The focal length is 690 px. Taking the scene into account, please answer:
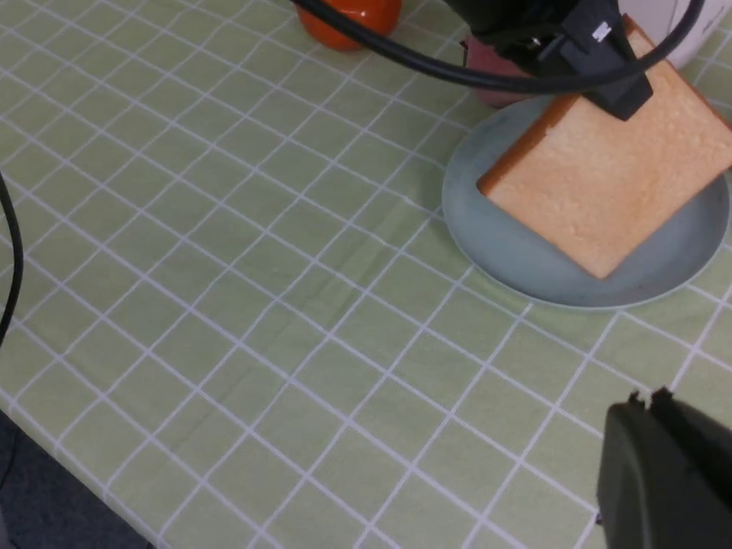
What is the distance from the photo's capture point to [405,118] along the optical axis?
55.8 cm

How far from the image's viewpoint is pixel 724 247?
0.450 meters

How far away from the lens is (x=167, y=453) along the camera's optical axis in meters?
0.429

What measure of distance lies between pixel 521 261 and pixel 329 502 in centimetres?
20.0

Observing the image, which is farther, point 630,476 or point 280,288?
point 280,288

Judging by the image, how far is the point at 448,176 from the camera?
497 mm

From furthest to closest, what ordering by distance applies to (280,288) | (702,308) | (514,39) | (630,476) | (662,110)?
(280,288), (702,308), (662,110), (514,39), (630,476)

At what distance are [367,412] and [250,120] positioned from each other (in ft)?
0.936

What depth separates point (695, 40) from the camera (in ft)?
1.609

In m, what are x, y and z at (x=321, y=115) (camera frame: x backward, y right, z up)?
(-0.574, -0.037, 0.131)

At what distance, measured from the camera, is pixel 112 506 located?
41.9 centimetres

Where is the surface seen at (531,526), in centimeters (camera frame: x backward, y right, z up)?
(-37.2, 8.9, -13.7)

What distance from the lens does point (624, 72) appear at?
0.300 metres

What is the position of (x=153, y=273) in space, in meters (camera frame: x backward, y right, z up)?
(-0.509, -0.155, 0.001)

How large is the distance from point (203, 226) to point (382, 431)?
21.8cm

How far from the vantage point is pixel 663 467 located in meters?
0.089

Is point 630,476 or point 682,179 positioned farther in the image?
point 682,179

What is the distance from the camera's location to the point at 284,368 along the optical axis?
449 millimetres

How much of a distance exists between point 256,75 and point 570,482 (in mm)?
428

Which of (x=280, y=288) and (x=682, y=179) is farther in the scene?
(x=280, y=288)

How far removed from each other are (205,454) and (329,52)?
14.44 inches

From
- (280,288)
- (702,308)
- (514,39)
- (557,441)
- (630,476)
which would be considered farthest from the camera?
(280,288)

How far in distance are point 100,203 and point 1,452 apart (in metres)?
1.035
